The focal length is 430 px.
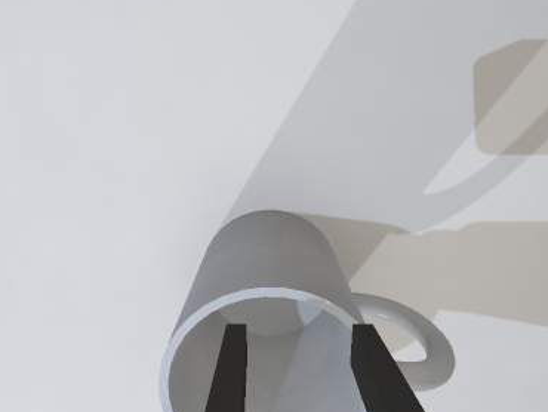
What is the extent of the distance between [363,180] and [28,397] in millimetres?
221

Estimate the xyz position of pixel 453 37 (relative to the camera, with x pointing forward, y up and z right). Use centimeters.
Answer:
(19.6, 7.4, 7.9)

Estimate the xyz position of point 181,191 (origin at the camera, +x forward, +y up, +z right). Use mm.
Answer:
(211, 7, -45)

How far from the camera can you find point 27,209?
21.2 centimetres

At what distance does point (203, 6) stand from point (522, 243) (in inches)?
7.43

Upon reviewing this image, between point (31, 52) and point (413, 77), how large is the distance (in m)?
0.17

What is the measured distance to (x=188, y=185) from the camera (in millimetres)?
210

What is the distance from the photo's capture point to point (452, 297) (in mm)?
226

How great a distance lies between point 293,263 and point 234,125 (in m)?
0.09

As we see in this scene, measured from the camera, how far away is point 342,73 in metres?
0.20

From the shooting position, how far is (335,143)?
0.21 m

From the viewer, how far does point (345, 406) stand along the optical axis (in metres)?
0.15

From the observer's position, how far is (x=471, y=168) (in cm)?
21.0

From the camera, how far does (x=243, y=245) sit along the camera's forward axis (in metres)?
0.17
